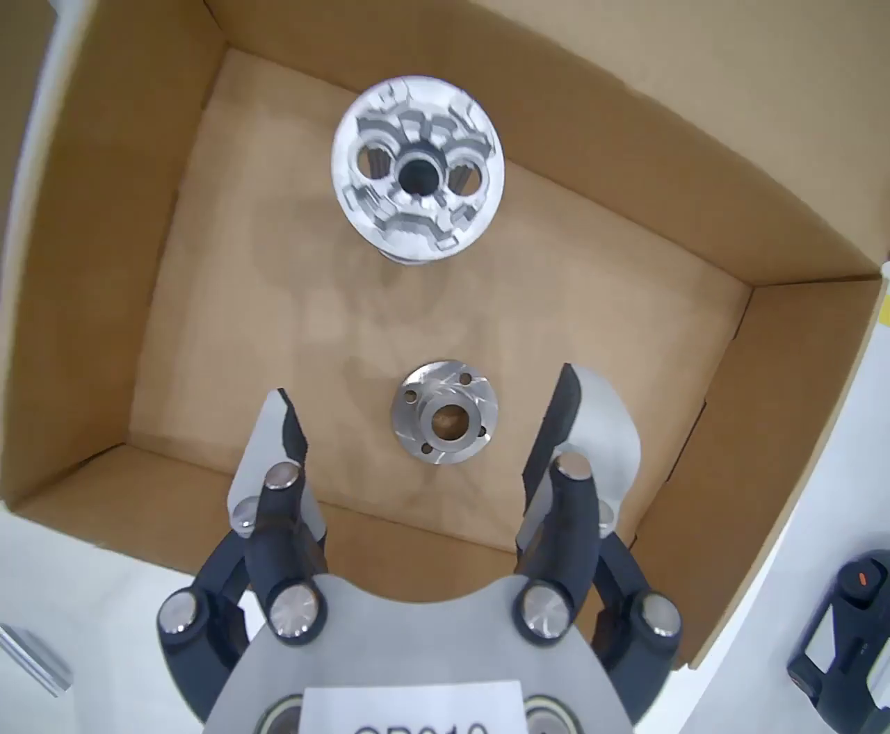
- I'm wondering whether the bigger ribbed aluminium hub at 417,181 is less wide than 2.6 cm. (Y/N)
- N.
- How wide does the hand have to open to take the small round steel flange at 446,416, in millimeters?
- Best guess: 56 mm.
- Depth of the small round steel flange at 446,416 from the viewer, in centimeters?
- 18.5 cm, roughly.
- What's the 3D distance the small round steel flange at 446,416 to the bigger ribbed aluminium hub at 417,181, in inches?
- Around 4.6 in.
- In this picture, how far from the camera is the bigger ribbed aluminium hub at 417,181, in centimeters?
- The camera is 10.8 cm from the bigger ribbed aluminium hub at 417,181.
